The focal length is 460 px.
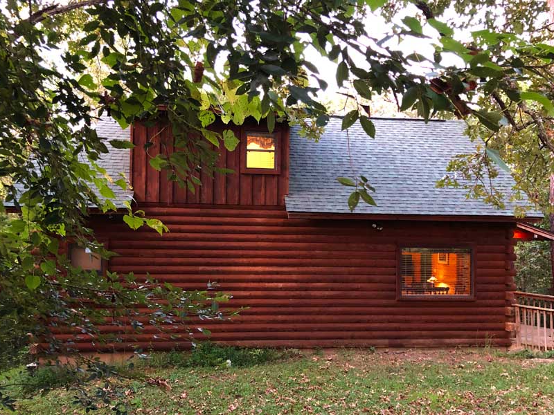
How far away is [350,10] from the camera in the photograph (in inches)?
55.4

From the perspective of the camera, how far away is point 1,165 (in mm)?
1771

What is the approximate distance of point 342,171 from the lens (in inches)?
400

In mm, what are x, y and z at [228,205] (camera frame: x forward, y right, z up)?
(9247, -970, 35)

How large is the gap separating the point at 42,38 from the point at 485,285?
9.70m

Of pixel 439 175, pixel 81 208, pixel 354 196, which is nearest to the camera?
pixel 354 196

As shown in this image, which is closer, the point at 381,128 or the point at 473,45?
the point at 473,45

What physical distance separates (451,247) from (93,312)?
8.63 m

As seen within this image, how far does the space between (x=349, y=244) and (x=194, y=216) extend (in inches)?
126

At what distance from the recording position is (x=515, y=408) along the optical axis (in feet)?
18.4

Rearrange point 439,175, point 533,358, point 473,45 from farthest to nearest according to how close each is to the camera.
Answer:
point 439,175
point 533,358
point 473,45

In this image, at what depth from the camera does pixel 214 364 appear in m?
8.06

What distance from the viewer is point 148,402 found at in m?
6.00

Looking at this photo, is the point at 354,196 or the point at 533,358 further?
the point at 533,358

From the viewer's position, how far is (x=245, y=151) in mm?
9269

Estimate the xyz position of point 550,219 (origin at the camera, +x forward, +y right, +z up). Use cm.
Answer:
(1359, 812, -36)

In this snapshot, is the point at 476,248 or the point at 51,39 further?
the point at 476,248

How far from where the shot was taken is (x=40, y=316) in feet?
6.71

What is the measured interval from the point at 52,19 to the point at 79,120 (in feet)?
4.37

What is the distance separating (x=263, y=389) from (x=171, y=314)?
4681 mm

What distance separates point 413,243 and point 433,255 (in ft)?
1.76

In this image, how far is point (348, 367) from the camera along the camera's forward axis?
7803 mm

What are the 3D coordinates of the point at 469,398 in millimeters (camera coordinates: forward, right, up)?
(5977, 2521, -2502)
